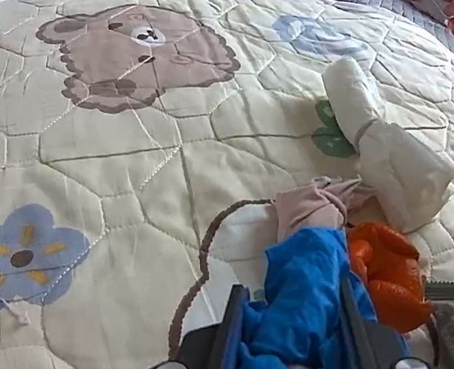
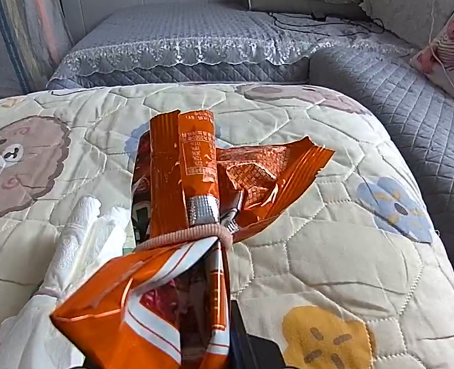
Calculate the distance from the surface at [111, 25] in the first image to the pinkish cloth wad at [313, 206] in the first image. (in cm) 33.6 centimetres
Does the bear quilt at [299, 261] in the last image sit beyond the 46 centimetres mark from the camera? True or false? false
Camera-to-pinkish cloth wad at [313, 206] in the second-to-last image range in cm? 22.2 centimetres
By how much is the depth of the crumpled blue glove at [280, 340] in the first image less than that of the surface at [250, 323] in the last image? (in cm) 10.1 centimetres
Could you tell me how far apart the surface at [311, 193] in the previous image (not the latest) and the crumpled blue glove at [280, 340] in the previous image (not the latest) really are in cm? 13.6 centimetres
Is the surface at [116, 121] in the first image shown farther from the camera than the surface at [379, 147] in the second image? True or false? false
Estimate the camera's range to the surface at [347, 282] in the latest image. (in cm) 21.8 centimetres
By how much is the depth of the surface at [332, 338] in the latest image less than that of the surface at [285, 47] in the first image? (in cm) 24.8 centimetres
